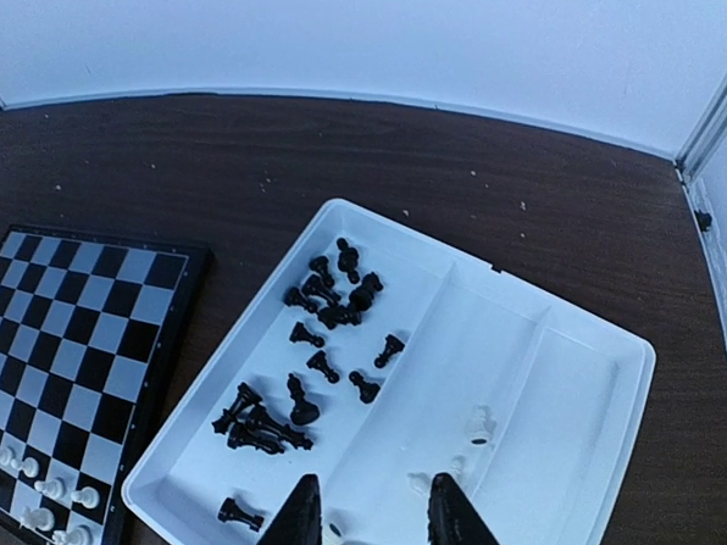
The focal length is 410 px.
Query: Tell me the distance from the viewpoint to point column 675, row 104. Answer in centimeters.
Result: 37.8
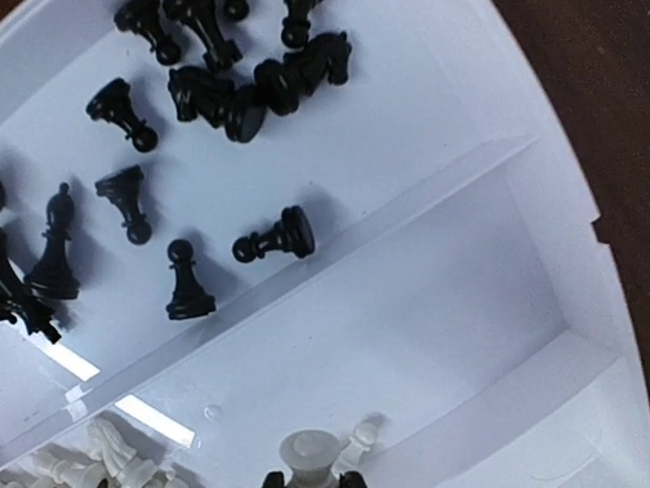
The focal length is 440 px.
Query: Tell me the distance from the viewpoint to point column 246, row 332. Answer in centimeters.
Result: 14.0
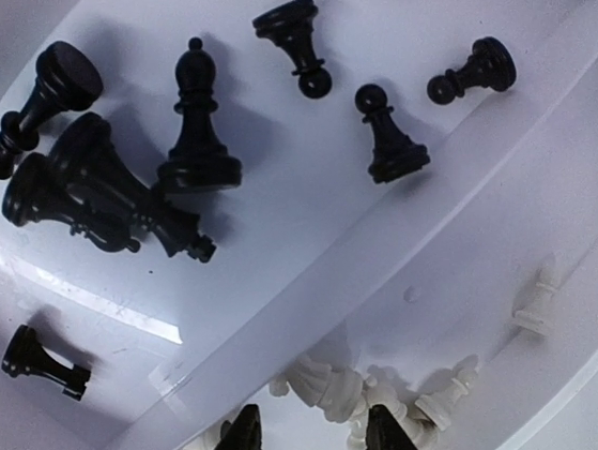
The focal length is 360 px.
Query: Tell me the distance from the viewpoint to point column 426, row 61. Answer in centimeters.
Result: 8.8
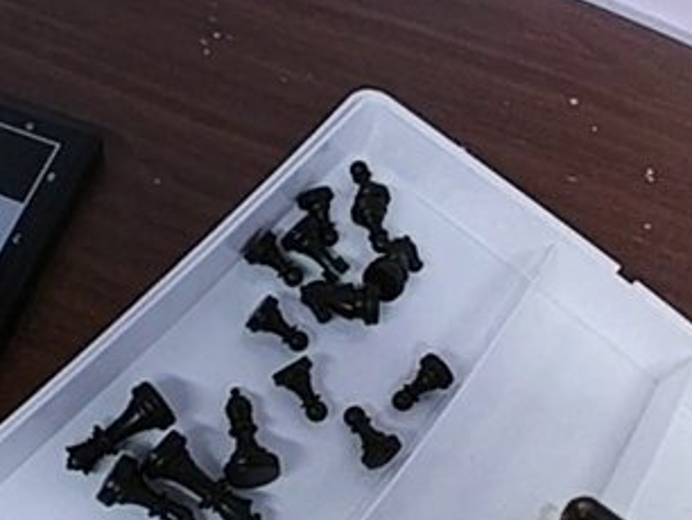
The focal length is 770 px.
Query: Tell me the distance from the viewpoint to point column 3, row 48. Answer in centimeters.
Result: 33.7
